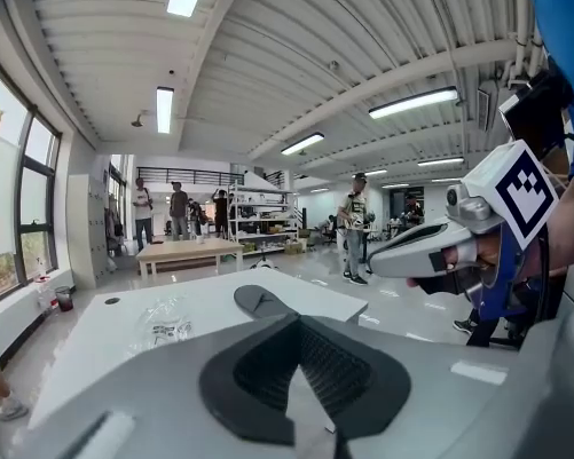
Prompt: camera to the spot at pixel (305, 192) distance pls
[A] 6.20 m
[B] 3.25 m
Response: [A]

Prompt: Of the spot at pixel (329, 79) and the spot at pixel (305, 116), which sits deeper in the scene?
[A] the spot at pixel (305, 116)
[B] the spot at pixel (329, 79)
Response: [A]

Prompt: Work out how far the slipper @ (260, 298) is from the spot at pixel (292, 148).
[A] 3.46 m
[B] 1.92 m
[C] 6.25 m
Response: [A]

Prompt: How far away does the spot at pixel (227, 116) sit from the point where this was shot?
[A] 1.41 m
[B] 2.73 m
Response: [B]

Prompt: How far into the scene is the spot at pixel (292, 148), counting from the camera?
[A] 1.43 m
[B] 0.93 m
[C] 2.19 m
[D] 3.37 m
Response: [D]

Prompt: How far is the slipper @ (260, 298) from where the picture was taken?
[A] 0.70 m
[B] 0.48 m
Response: [B]

Prompt: Measured from the camera, is the spot at pixel (439, 167) farther than the spot at pixel (360, 133)?
[A] Yes
[B] No
Response: [A]

Prompt: What is the Euclidean distance between the spot at pixel (227, 116) and the spot at pixel (360, 133)?
[A] 1.54 m
[B] 2.74 m
Response: [B]

